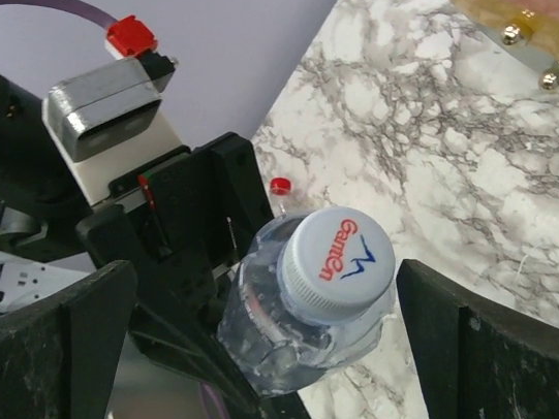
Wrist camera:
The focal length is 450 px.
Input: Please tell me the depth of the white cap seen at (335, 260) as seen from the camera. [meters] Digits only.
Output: 0.130
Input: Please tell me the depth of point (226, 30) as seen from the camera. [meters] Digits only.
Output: 0.763
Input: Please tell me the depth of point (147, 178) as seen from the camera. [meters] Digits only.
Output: 0.227
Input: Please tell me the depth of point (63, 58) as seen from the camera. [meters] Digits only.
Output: 0.689
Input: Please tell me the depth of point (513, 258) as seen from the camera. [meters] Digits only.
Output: 0.422
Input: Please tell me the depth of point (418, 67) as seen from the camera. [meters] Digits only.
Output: 0.583
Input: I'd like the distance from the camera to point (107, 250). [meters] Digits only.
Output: 0.208
